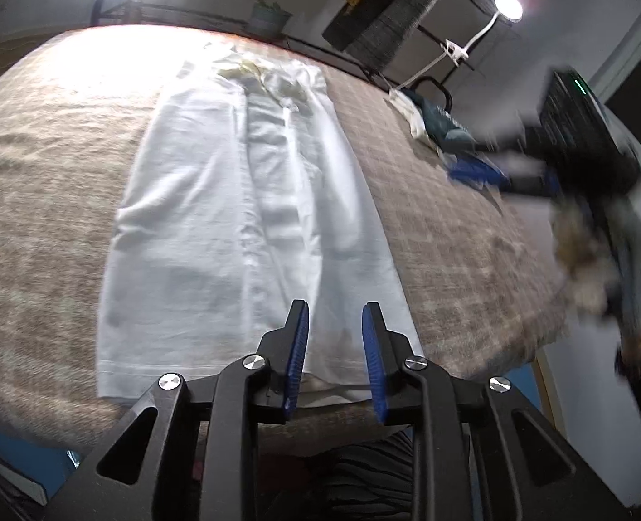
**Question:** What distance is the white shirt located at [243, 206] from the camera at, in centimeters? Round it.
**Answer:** 20 cm

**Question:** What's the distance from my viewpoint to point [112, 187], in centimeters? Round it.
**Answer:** 16 cm

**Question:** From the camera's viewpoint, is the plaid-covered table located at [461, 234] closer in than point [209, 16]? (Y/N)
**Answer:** Y

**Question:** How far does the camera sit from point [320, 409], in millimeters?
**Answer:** 148 mm

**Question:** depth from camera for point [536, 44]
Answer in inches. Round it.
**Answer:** 32 in

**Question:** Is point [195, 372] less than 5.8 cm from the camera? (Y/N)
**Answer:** N

